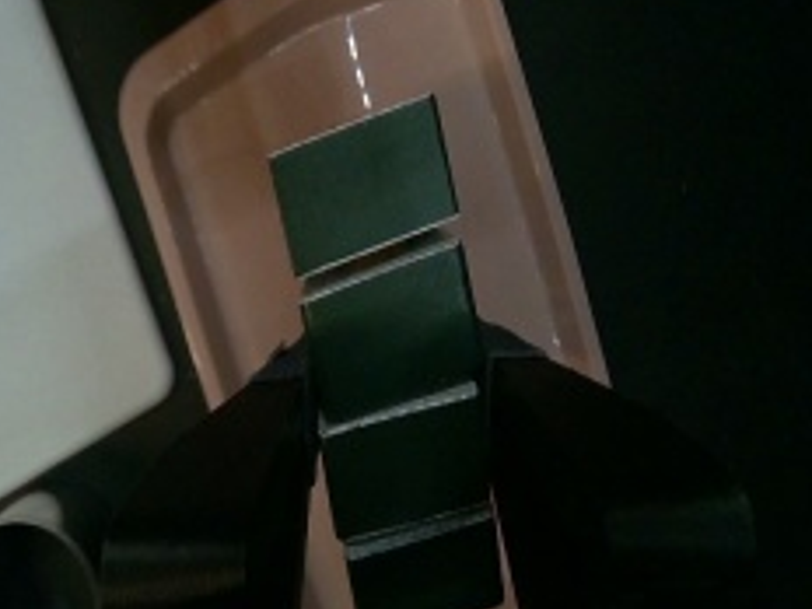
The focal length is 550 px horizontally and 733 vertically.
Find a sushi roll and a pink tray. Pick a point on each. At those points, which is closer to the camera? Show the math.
Sushi roll: at (383, 208), depth ≈ 11.0 cm
Pink tray: at (267, 50), depth ≈ 21.1 cm
Comparison: 11.0 < 21.1
Answer: sushi roll
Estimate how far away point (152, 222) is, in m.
0.20
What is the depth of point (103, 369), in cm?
20.9
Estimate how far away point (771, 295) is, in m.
0.24
